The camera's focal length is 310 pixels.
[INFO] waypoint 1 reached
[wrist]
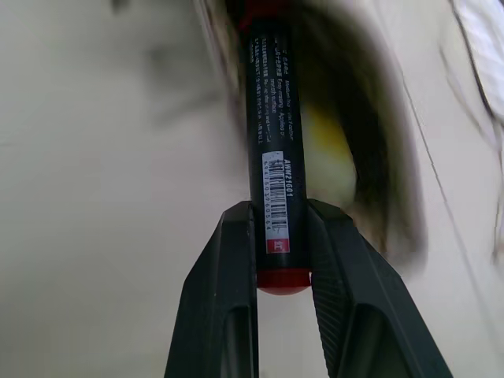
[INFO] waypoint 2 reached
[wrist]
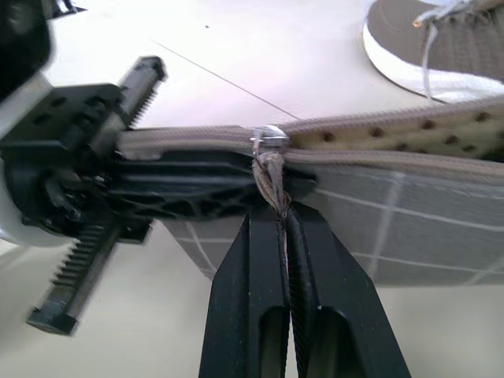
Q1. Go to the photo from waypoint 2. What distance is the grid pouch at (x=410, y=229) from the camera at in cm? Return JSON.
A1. {"result_cm": 10.3}

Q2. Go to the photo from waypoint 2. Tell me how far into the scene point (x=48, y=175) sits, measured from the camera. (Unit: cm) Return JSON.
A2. {"result_cm": 10.5}

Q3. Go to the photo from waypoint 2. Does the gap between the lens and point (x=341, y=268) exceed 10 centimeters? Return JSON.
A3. {"result": false}

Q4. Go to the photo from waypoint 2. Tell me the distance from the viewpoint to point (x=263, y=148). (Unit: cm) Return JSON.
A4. {"result_cm": 8.6}

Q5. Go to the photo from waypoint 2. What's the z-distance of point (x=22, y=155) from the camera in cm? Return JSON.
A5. {"result_cm": 9.9}

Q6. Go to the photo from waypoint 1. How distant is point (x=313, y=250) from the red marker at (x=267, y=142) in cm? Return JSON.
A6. {"result_cm": 3.6}

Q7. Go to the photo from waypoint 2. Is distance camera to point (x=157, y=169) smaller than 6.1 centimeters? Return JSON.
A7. {"result": false}

